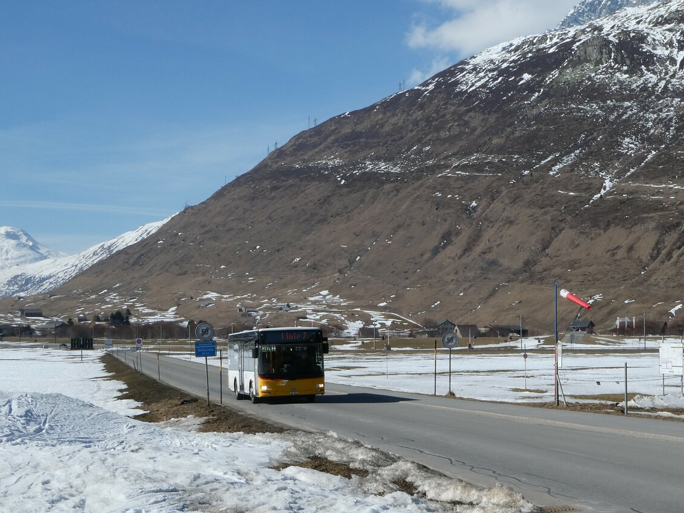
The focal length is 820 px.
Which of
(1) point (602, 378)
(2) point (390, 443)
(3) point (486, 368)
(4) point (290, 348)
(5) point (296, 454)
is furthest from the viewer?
(3) point (486, 368)

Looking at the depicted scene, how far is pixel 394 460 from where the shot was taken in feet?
45.2

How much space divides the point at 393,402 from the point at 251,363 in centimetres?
562

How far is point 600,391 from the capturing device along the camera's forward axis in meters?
36.5

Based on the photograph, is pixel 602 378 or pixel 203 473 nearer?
pixel 203 473

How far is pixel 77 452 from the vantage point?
12.8 m

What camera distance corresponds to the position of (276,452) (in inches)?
568

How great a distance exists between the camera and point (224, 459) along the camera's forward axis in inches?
511

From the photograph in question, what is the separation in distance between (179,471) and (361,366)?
201ft

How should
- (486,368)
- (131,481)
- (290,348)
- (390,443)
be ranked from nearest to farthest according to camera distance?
(131,481), (390,443), (290,348), (486,368)

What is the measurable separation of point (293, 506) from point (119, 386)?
1441 inches

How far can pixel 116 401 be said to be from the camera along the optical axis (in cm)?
3370

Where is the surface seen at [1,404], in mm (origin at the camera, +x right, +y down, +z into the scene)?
(-8992, 3902, 21839)

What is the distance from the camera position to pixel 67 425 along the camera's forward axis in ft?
61.8

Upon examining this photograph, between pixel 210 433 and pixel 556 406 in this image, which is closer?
pixel 210 433

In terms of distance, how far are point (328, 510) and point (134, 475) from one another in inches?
122

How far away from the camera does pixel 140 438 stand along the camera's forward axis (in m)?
15.6

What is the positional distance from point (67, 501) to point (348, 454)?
5.77 m

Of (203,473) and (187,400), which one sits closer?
(203,473)

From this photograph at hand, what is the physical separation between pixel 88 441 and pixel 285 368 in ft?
50.3

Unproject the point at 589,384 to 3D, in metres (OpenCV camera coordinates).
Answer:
(12.52, 6.51, 41.66)

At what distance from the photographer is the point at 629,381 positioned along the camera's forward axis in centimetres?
4364

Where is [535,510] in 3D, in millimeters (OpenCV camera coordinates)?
(2209, 2906, 9404)
